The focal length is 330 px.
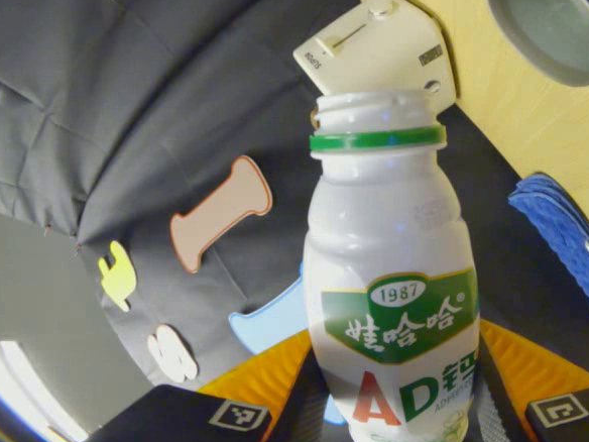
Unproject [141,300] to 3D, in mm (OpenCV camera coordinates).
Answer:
(-485, 276, 887)

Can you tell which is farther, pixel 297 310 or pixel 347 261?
pixel 297 310

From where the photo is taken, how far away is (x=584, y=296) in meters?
0.362

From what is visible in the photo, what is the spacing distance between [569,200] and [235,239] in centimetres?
62.3

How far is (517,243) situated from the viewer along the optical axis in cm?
42.2

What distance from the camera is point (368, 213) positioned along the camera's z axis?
3.19 inches

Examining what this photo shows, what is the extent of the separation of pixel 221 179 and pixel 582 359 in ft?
2.764

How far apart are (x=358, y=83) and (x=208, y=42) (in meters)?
0.447

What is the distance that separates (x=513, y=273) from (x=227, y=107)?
2.272ft

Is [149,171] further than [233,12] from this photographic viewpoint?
Yes

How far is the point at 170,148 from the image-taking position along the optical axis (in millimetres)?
784

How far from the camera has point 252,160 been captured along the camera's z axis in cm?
65.7

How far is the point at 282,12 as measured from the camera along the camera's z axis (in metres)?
0.529

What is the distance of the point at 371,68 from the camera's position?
1.001ft

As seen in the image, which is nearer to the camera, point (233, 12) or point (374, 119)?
point (374, 119)

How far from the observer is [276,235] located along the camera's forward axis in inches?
24.97

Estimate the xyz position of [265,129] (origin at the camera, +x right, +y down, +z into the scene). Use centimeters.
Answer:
(-6.6, -20.8, 64.1)

